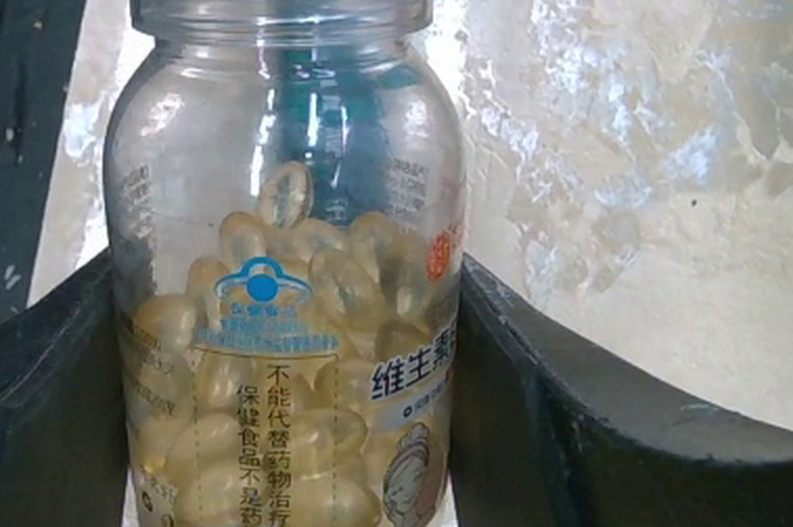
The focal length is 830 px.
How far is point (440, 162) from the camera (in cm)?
10.5
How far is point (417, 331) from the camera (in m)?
0.107
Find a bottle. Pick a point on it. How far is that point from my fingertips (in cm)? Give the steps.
Where the fingertips would meet: pixel (291, 264), depth ≈ 14.9 cm
Bottle: pixel (285, 143), depth ≈ 9.8 cm
Forward = object depth - fingertip depth = 9.8 - 14.9 = -5.1 cm
Right of the fingertips ≈ 0.0 cm
Down from the fingertips ≈ -2.0 cm
Straight-line distance = √(forward² + right² + down²) = √((-5.1)² + 0.0² + (-2.0)²) = 5.5 cm
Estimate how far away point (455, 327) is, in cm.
11.7
